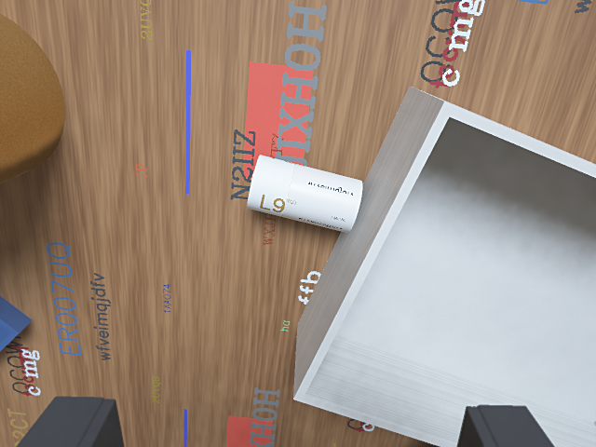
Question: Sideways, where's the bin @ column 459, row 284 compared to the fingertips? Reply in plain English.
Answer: The left-right offset of the bin @ column 459, row 284 with respect to the end effector is 8.8 centimeters right.

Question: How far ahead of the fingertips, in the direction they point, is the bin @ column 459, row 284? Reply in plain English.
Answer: The approach depth from the fingertips to the bin @ column 459, row 284 is about 13.9 centimeters.

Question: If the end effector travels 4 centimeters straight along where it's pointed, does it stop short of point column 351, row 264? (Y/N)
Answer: Y

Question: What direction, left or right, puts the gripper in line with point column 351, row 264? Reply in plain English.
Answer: The lateral correction needed for point column 351, row 264 is to the right.

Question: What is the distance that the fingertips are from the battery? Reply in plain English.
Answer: The gap from the gripper tips to the battery is around 11.9 centimeters.

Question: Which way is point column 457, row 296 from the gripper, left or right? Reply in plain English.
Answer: To center on point column 457, row 296, the arm must translate right.

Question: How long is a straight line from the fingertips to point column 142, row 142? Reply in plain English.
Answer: The gap between the jaw tips and point column 142, row 142 is about 16.7 centimeters.

